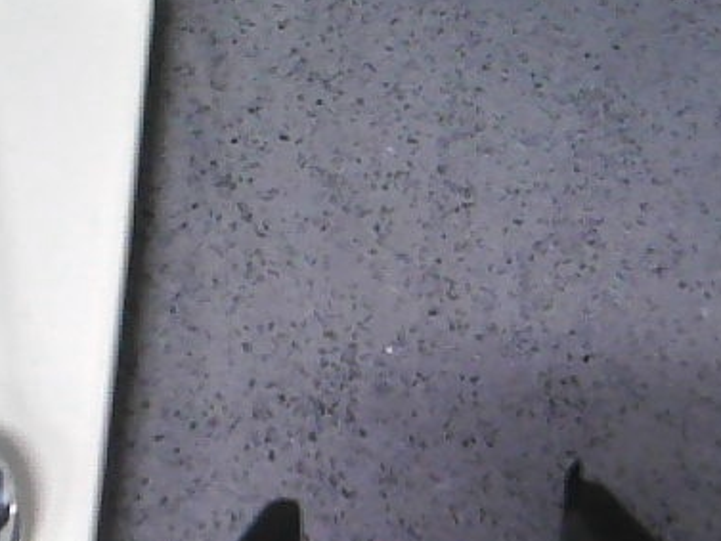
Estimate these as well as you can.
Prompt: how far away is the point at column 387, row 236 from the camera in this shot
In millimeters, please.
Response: 292

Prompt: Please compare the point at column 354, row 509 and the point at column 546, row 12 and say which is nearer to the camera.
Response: point at column 354, row 509

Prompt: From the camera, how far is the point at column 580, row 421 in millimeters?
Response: 269

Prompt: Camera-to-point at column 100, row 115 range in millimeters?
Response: 306

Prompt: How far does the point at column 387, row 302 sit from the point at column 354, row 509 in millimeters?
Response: 62

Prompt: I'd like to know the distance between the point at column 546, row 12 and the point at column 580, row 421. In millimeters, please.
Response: 143

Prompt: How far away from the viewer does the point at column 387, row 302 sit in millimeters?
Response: 284

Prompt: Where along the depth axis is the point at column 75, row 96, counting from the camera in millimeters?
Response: 309

